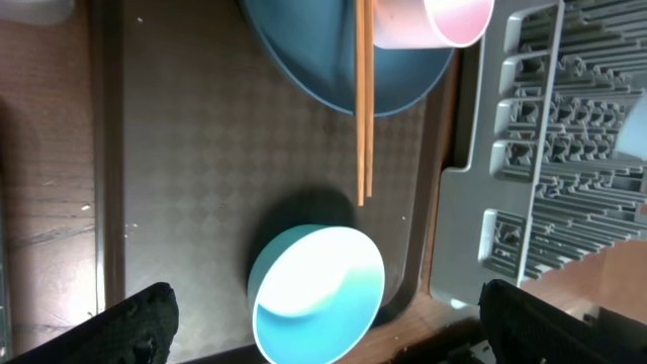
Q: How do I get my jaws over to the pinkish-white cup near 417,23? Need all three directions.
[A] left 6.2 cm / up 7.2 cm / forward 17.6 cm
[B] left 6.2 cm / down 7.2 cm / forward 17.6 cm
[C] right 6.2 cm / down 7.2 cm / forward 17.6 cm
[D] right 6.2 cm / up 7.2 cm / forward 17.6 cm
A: [D]
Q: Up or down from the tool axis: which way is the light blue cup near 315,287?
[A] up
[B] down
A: [B]
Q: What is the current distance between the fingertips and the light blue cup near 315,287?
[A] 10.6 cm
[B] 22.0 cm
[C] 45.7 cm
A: [B]
